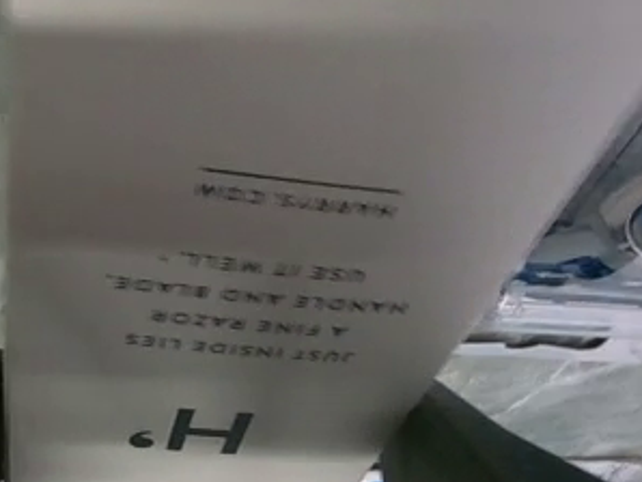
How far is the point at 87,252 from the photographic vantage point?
0.09 meters

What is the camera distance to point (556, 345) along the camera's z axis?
0.18 meters

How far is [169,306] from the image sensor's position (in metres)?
0.10

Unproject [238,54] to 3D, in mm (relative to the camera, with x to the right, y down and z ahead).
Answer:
(-7, -16, 72)

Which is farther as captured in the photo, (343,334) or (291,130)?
(343,334)

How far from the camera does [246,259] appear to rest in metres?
0.09

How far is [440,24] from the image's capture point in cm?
7.1

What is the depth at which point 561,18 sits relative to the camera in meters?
0.07

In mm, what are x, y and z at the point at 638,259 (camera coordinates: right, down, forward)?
(50, 3, 142)

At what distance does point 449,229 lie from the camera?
0.296 feet

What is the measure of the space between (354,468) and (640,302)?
0.242ft

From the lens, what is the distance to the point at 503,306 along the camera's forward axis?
166 millimetres

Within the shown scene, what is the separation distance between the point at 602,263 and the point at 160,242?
84mm

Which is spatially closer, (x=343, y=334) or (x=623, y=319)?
(x=343, y=334)

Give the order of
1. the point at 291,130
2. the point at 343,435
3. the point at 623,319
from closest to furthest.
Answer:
the point at 291,130, the point at 343,435, the point at 623,319

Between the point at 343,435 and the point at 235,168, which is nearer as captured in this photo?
the point at 235,168

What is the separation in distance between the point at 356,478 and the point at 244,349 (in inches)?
1.65

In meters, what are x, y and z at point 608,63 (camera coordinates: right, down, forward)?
(0.024, -0.015, 0.076)

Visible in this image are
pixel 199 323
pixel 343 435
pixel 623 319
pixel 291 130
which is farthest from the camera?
pixel 623 319

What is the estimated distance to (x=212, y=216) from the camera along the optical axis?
85mm

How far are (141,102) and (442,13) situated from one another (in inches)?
1.05
